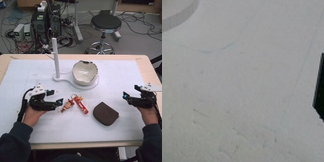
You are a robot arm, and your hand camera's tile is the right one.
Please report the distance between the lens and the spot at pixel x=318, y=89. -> 11.4 centimeters.
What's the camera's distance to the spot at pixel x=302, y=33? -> 28.4 centimeters.
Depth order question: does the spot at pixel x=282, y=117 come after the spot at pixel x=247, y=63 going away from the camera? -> No.
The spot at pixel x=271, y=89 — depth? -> 22.0 centimeters.
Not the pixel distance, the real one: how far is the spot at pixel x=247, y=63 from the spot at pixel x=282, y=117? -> 6.4 centimeters.
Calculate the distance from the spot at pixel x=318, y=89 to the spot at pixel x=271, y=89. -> 10.7 centimeters.
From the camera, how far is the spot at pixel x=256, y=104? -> 20.7 centimeters.
